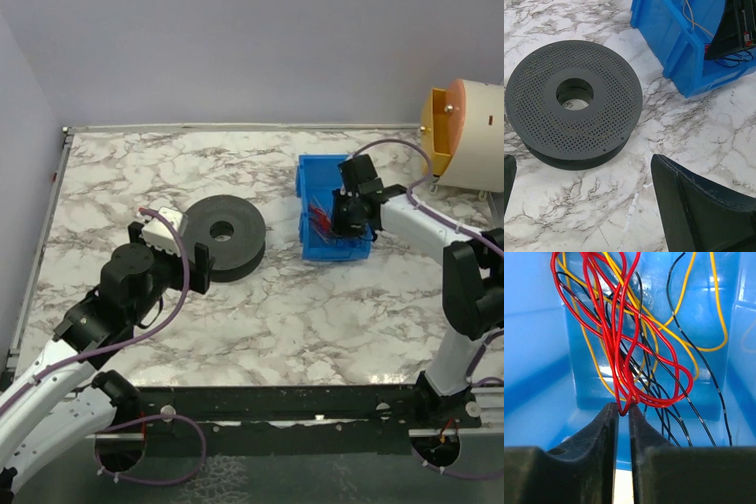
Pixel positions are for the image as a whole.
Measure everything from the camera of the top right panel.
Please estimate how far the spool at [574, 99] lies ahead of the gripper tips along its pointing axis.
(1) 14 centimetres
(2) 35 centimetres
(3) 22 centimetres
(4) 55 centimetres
(3)

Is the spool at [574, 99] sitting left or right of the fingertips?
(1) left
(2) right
(1)

